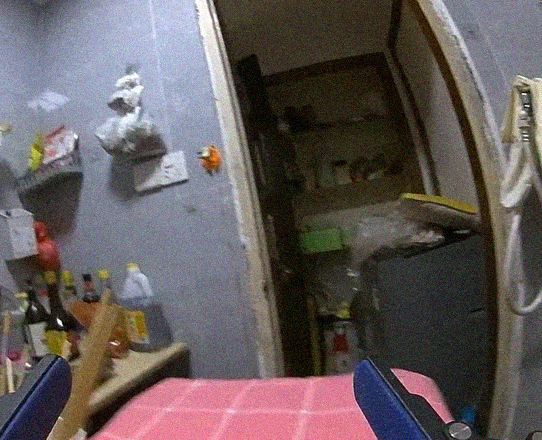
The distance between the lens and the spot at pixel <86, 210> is 39.8 inches.
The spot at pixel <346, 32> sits 77.5 inches from the camera.
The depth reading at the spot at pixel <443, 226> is 49.4 inches.
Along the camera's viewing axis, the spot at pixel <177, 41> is 38.3 inches out.
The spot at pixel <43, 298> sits 34.8 inches from the camera.
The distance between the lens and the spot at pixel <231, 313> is 35.7 inches.
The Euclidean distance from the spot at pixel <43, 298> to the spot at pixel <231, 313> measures 24.1 inches.
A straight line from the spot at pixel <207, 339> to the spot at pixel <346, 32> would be 79.9 inches long.
